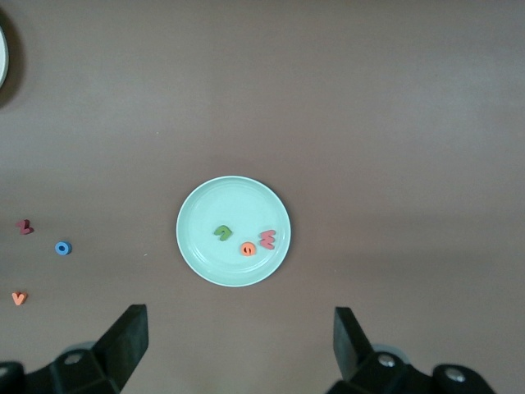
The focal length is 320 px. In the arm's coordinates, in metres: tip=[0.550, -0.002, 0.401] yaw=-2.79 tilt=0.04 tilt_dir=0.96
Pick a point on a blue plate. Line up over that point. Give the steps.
Blue plate: pixel (238, 204)
Spot straight below the gripper: (264, 200)
Error right in the image ≈ -0.045 m
Error up in the image ≈ -0.007 m
Image right, in the arm's axes = (cos(yaw), sin(yaw)) = (cos(-2.79), sin(-2.79)) = (-0.939, -0.344)
Image up, in the arm's axes = (-sin(yaw), cos(yaw)) = (0.344, -0.939)
Move = error right × image right + error up × image up = -0.045 × (-0.939, -0.344) + (-0.007) × (0.344, -0.939) = (0.040, 0.022) m
Target = tip + move = (0.550, -0.002) + (0.040, 0.022) = (0.590, 0.020) m
Distance to move = √(0.040² + 0.022²) = 0.046 m
Lined up already (within 0.02 m)? 0.046 ≥ 0.02, so no
